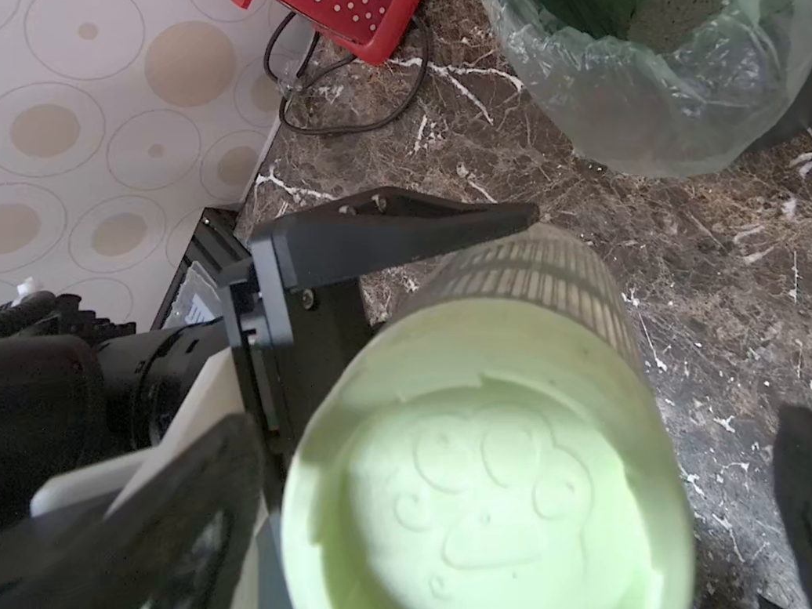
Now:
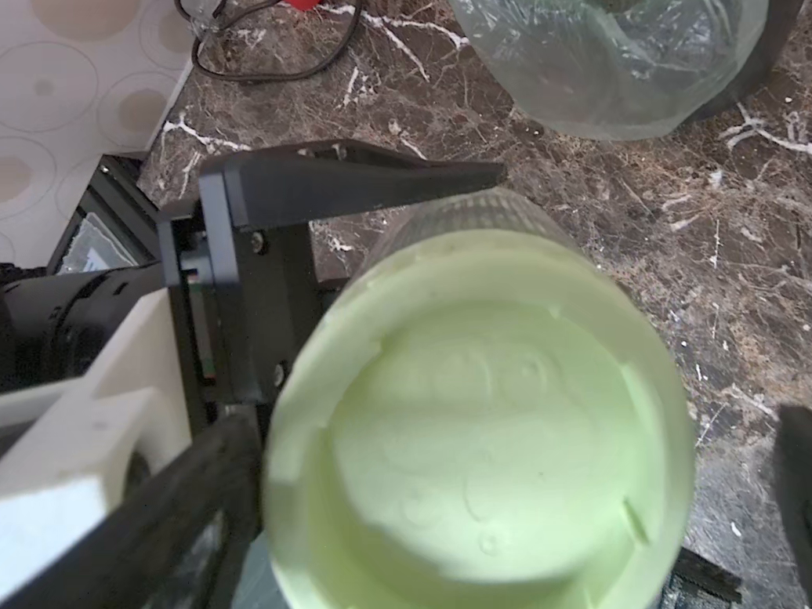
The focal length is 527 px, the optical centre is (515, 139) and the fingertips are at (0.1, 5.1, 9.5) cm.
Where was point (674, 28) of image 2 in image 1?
[723, 65]
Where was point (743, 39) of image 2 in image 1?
[793, 73]
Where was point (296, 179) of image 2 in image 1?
[340, 238]
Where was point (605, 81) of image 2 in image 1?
[658, 119]
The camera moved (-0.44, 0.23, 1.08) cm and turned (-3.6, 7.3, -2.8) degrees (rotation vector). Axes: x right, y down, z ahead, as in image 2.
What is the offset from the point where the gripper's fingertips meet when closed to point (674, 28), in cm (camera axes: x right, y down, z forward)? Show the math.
In image 1: (723, 65)
Lens distortion: small
Without the rotation = (723, 65) rotated by (3.6, -7.3, 2.8) degrees = (654, 43)
Disparity in x = 654 − 674 = -20 px
Pixels from centre = 654 − 515 = 139 px
Depth = (focal length × move right − pixels from centre × move ahead) ÷ disparity = (527 × (-0.44) − 139 × 1.08) ÷ (-20) = (-231.88 − 150.12) ÷ (-20) = -382 ÷ (-20) = 19.1 cm
Right of the camera ≈ 5.8 cm
Down from the camera ≈ -3.8 cm
From the fingertips = (right, down, depth) − fingertips = (5.8, -3.8, 19.1) − (0.1, 5.1, 9.5) = (5.7, -8.9, 9.6) cm
Would the fingertips close on that exact spot? no
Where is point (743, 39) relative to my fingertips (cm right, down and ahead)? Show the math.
In image 1: (793, 73)
Lens distortion: small
Without the rotation = (793, 73) rotated by (3.6, -7.3, 2.8) degrees = (718, 55)
Disparity in x = 718 − 743 = -25 px
Pixels from centre = 718 − 515 = 203 px
Depth = (focal length × move right − pixels from centre × move ahead) ÷ disparity = (527 × (-0.44) − 203 × 1.08) ÷ (-25) = (-231.88 − 219.24) ÷ (-25) = -451.12 ÷ (-25) = 18.0 cm
Right of the camera ≈ 7.8 cm
Down from the camera ≈ -3.2 cm
From the fingertips = (right, down, depth) − fingertips = (7.8, -3.2, 18.0) − (0.1, 5.1, 9.5) = (7.7, -8.3, 8.5) cm
Would the fingertips close on that exact spot? no
